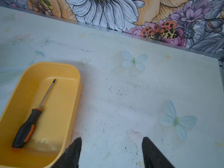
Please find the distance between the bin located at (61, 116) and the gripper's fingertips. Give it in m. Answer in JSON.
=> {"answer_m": 0.246}
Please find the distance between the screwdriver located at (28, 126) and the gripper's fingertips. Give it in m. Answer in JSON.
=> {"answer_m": 0.271}
